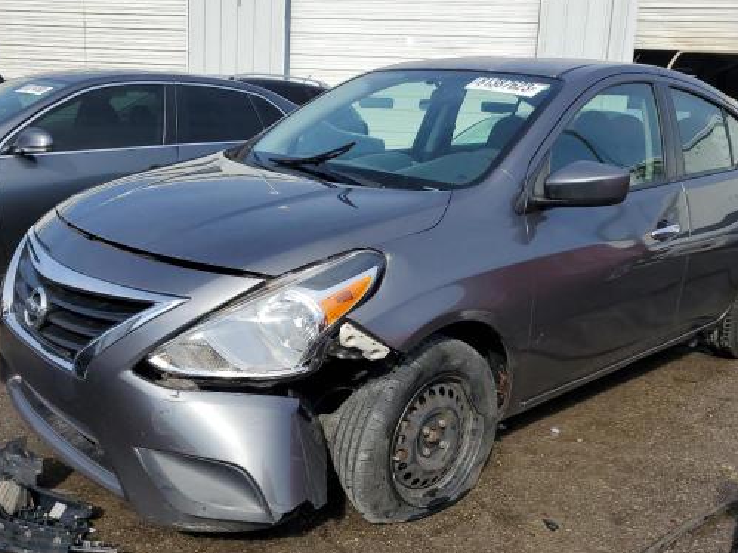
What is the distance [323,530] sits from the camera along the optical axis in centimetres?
293

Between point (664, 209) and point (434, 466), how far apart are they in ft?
5.81

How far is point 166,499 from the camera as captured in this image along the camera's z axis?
246cm

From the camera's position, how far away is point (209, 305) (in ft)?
8.00

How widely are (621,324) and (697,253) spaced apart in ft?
2.42

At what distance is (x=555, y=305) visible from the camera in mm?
3272

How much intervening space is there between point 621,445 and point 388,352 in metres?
1.75

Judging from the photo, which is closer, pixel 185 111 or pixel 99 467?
pixel 99 467

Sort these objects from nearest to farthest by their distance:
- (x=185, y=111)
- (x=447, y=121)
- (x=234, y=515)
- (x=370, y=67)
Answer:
(x=234, y=515) → (x=447, y=121) → (x=185, y=111) → (x=370, y=67)

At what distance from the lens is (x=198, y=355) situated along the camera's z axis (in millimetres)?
2420

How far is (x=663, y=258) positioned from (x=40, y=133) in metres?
3.67

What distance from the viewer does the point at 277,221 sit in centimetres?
278

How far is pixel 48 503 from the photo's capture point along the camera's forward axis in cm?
281

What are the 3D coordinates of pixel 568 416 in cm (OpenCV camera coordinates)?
(100, 70, 414)

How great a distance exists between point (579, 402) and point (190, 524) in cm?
246

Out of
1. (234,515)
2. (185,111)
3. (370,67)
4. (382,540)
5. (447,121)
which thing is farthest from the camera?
(370,67)

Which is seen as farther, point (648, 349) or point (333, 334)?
point (648, 349)

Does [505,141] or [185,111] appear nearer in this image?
[505,141]

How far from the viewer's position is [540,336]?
10.7ft

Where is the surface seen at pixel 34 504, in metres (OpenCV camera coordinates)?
(-1.12, 0.77, 2.79)

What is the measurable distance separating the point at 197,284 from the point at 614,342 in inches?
81.2

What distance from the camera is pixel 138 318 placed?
2.46 metres

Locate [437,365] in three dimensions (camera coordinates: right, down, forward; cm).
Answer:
(23, 30, 281)
